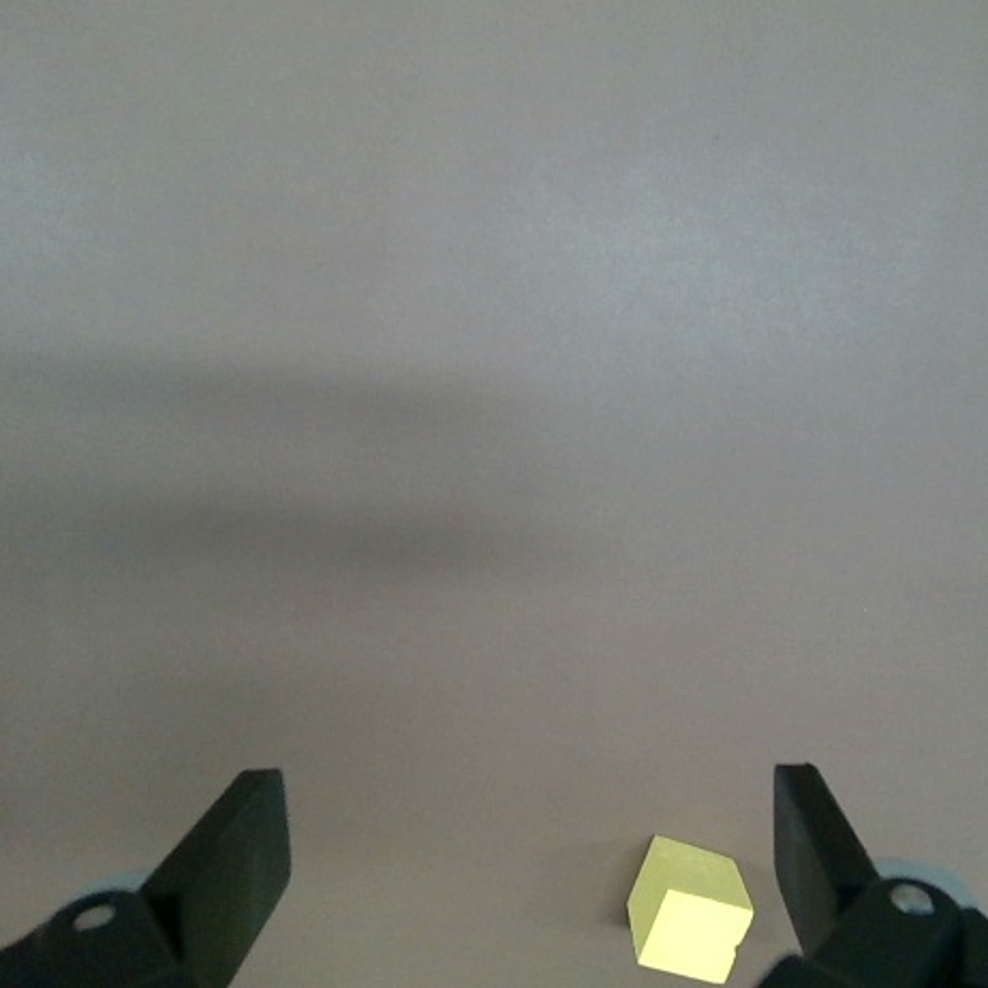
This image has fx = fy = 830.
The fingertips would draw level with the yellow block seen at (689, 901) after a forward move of 34cm.
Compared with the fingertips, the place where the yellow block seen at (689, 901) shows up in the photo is lower.
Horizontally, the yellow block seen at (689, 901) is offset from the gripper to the right.
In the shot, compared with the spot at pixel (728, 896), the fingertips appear higher.
